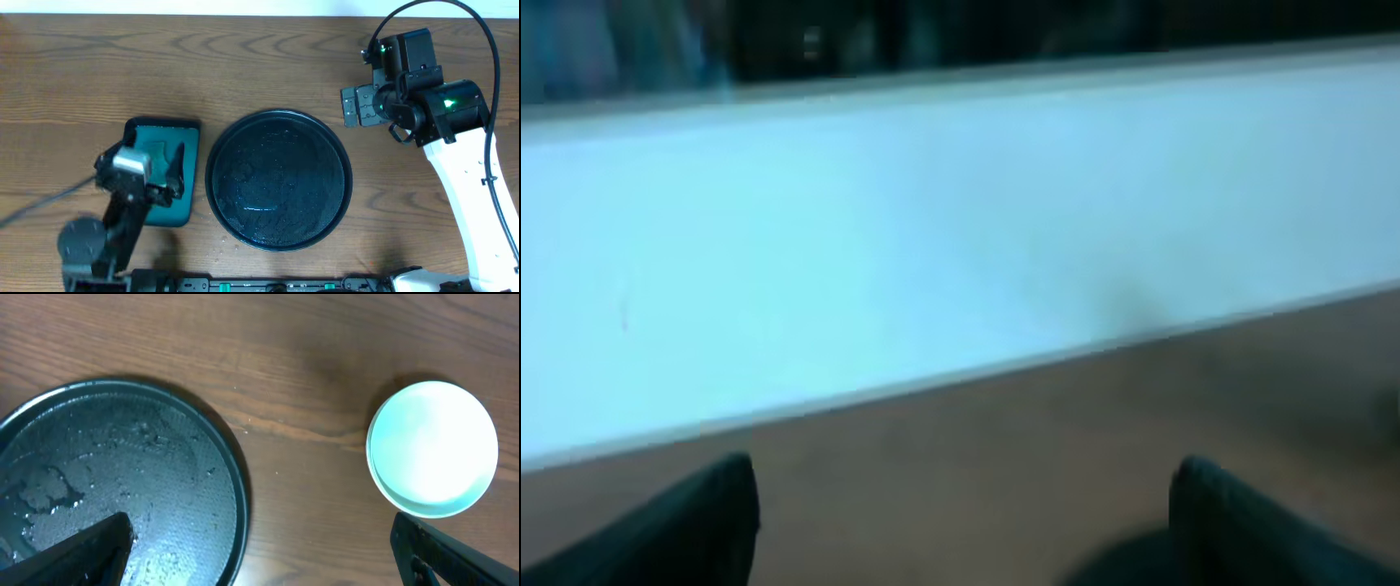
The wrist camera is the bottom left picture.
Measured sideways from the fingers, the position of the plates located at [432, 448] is 10.0 in to the right.
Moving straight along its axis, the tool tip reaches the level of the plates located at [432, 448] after 10.7 in.
